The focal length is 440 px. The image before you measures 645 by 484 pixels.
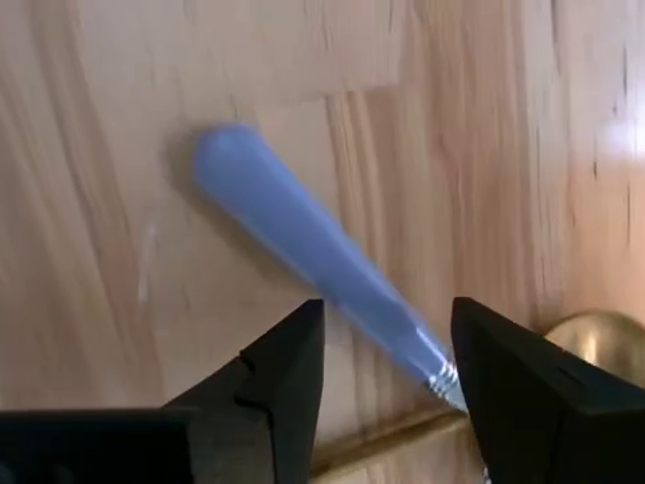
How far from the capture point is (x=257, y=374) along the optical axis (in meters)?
0.067

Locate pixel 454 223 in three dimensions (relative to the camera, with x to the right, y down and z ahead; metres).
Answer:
(0.040, -0.005, 0.129)

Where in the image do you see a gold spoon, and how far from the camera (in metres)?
[604,342], 0.142 metres

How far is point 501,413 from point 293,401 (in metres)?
0.038

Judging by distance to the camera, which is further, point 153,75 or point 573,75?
point 573,75

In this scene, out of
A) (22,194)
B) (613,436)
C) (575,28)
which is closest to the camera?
(613,436)

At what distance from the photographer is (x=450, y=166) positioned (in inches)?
4.96

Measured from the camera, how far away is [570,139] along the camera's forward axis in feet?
0.438

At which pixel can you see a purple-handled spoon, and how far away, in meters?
(294, 235), 0.113 meters

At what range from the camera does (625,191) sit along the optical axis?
0.464ft

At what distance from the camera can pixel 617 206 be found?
5.57 inches

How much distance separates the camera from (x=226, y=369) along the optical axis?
2.73 inches

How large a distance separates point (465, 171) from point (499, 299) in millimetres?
43

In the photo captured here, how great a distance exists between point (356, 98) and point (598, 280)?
104 millimetres

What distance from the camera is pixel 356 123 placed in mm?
118

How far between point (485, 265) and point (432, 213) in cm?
2.6

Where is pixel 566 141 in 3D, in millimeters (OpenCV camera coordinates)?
(78, -32, 133)

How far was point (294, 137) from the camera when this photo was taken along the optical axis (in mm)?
115

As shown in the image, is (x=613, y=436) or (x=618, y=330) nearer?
(x=613, y=436)
